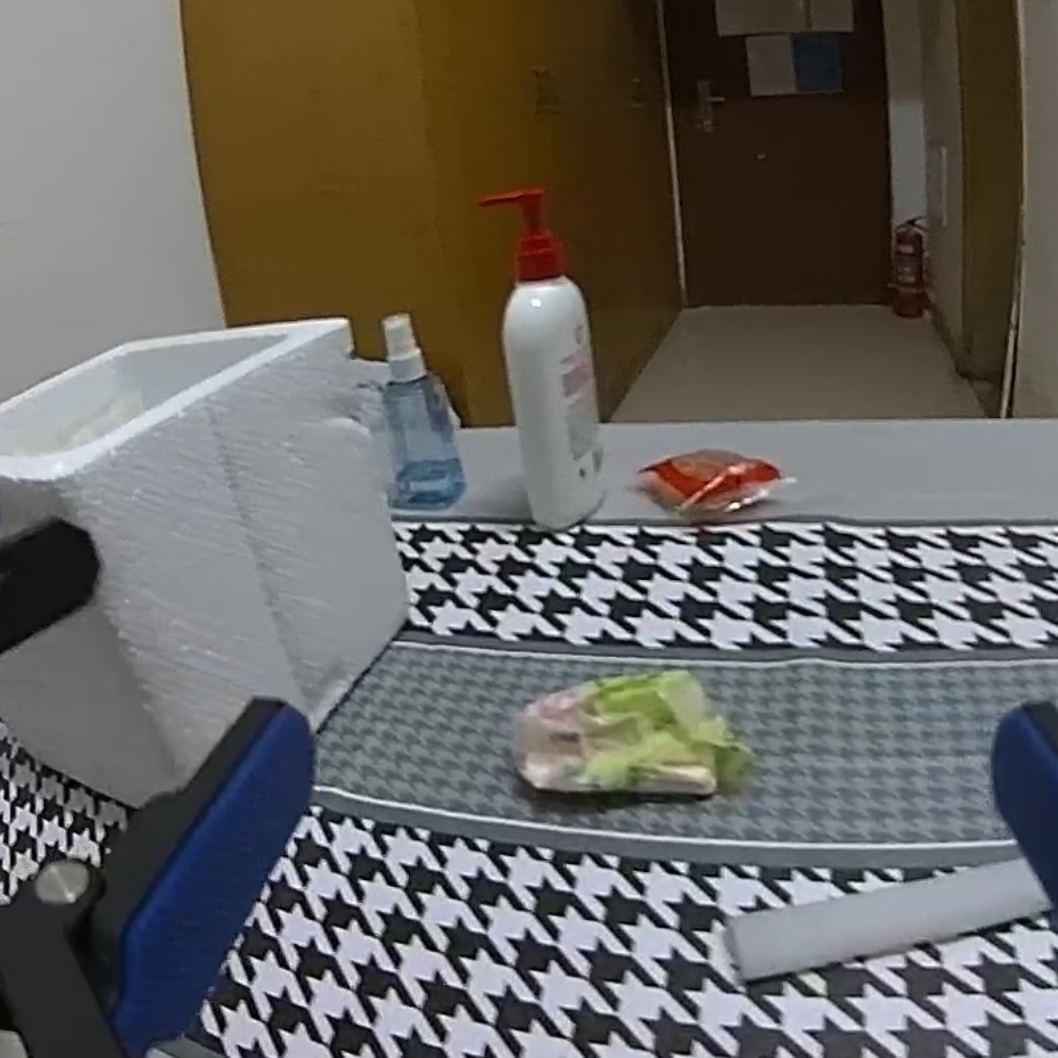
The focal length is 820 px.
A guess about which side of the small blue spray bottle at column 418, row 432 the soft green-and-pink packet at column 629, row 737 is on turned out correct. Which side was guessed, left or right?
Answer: right
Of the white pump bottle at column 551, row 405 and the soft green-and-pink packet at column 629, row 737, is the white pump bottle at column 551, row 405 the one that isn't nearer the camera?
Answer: yes
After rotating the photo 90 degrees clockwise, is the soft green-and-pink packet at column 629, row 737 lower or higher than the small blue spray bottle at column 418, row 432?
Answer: lower
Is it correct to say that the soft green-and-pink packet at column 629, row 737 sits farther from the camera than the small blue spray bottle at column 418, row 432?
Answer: no
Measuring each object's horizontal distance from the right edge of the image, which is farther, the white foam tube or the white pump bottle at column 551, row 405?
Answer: the white pump bottle
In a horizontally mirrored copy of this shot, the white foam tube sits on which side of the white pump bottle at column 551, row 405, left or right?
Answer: left
